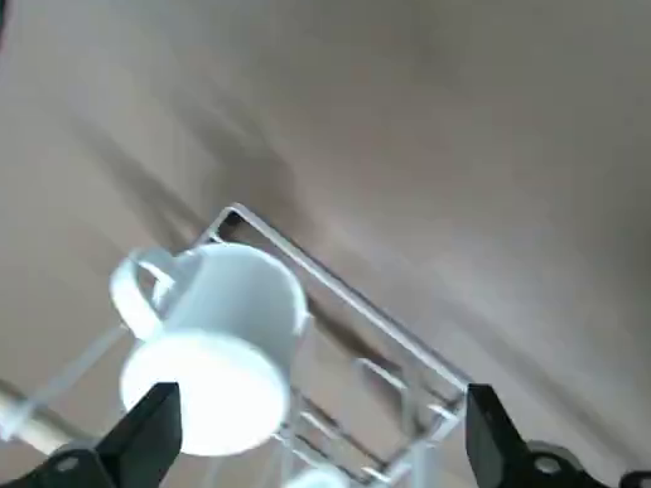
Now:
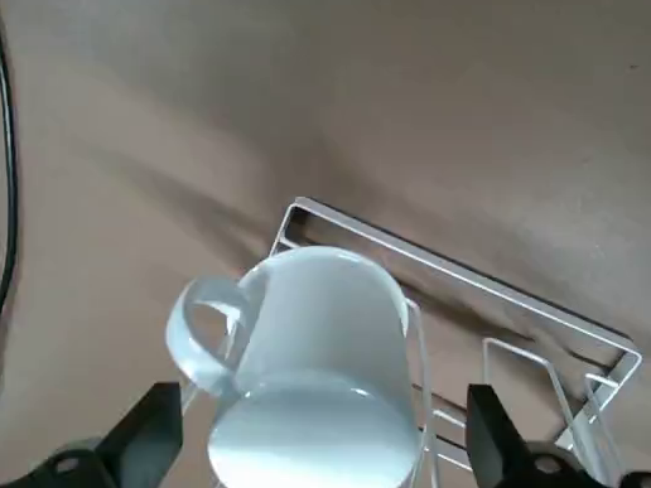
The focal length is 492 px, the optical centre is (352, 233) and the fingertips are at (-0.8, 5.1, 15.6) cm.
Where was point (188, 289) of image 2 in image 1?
[138, 252]
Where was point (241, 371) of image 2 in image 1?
[167, 323]
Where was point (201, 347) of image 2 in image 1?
[142, 296]
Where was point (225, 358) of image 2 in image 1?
[157, 310]
